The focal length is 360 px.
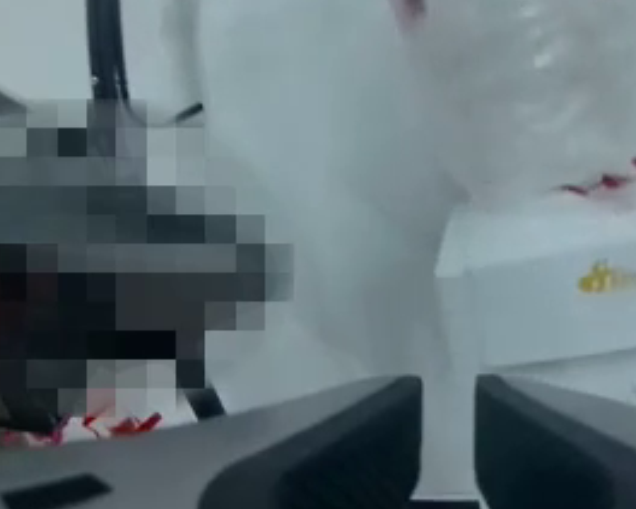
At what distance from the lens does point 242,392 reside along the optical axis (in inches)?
35.61

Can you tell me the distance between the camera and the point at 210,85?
662 mm

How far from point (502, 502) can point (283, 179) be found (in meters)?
0.61

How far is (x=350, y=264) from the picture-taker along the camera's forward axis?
0.65 meters

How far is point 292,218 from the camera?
26.39 inches

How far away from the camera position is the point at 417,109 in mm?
515

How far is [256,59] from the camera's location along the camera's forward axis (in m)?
0.60

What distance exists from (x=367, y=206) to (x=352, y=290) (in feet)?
0.53

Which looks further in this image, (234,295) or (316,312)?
(316,312)

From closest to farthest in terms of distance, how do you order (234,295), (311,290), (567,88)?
1. (234,295)
2. (567,88)
3. (311,290)

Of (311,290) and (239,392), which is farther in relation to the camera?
(239,392)

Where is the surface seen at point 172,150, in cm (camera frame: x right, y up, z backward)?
(-30.6, 20.2, -74.7)

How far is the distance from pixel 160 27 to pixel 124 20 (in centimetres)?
12.1

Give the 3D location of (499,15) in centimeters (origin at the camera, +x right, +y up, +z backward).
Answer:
(15.2, 21.5, -25.2)

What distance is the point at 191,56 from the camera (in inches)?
26.02

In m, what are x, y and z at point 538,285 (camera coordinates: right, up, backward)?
(0.181, -0.032, -0.269)

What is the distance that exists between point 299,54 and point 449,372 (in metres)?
0.62

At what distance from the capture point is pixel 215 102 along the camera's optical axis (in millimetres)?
669

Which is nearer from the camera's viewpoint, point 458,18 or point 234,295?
point 234,295

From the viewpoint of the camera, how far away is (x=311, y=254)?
2.223ft

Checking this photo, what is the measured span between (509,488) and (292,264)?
0.62 m

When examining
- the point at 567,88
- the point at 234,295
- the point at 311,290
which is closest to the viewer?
the point at 234,295

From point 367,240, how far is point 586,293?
39.8cm
